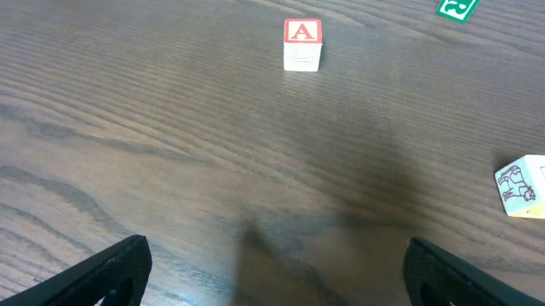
### wondering how long the block at (301, 29) is
A rough figure will do. Reply in plain English.
Around 4 cm, longest side.

### How wide should I open the fingers to get around the block at (301, 29)? A rough figure will do. Reply in plain English.
Looks like 3 cm.

